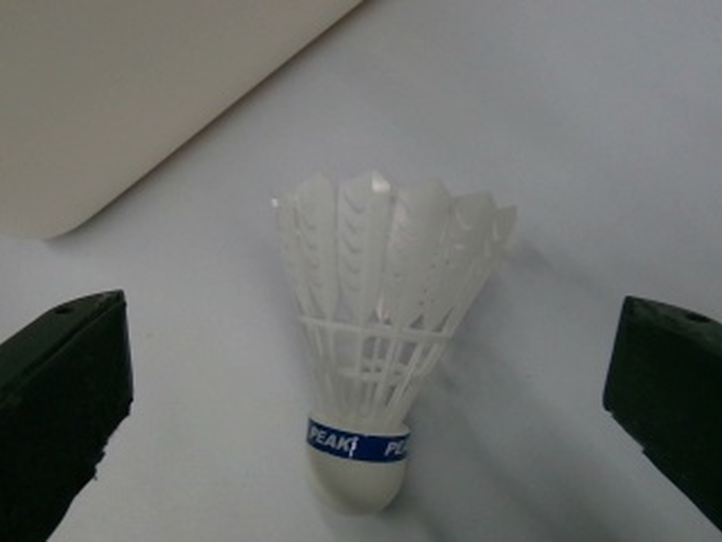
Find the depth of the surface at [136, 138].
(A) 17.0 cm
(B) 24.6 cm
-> A
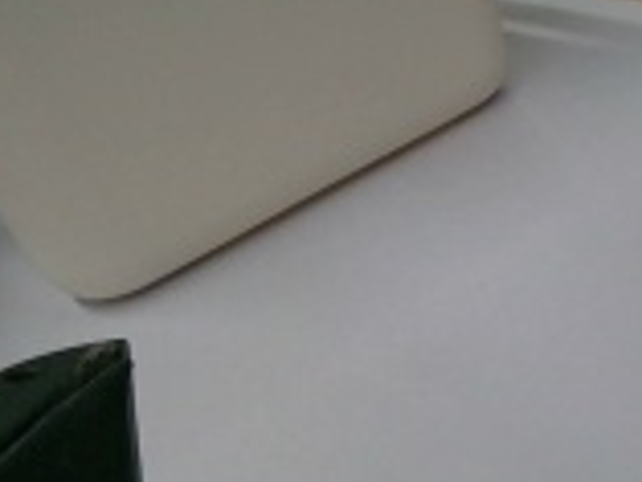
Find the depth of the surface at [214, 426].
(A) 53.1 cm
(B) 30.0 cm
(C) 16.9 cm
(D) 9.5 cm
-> B
